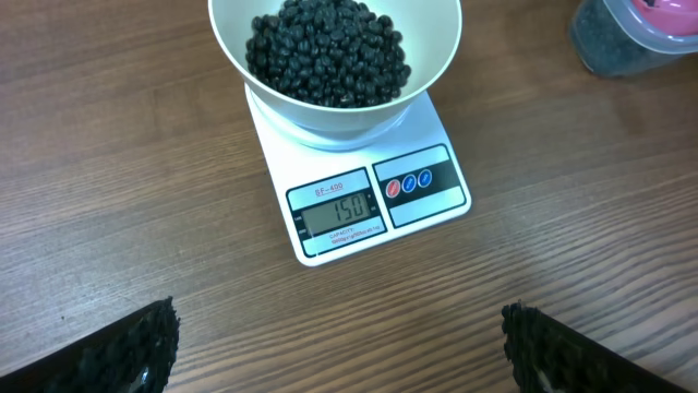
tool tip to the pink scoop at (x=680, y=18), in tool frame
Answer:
The pink scoop at (x=680, y=18) is 11.2 inches right, 3.0 inches up and 10.6 inches forward.
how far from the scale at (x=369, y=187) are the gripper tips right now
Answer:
My estimate: 7.7 inches.
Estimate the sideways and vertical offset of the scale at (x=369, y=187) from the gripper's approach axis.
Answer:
The alignment correction needed for the scale at (x=369, y=187) in the tool frame is 0.6 inches right and 1.8 inches down.
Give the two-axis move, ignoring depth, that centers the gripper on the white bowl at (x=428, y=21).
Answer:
Go 2.4 inches right and 2.9 inches up.
